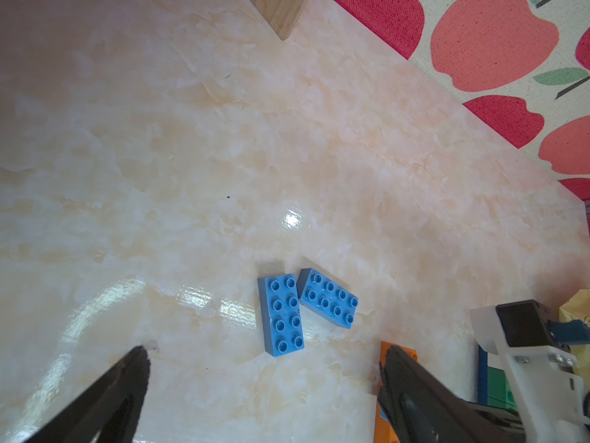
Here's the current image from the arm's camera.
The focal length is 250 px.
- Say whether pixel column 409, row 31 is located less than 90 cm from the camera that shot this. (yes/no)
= Yes
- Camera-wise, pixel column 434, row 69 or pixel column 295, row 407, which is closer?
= pixel column 295, row 407
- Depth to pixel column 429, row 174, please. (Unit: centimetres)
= 41
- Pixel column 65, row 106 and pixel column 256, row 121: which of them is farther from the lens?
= pixel column 256, row 121
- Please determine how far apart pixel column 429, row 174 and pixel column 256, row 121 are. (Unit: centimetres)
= 28
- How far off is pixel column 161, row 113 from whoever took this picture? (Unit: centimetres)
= 23
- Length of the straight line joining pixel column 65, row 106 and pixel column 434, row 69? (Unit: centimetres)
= 57
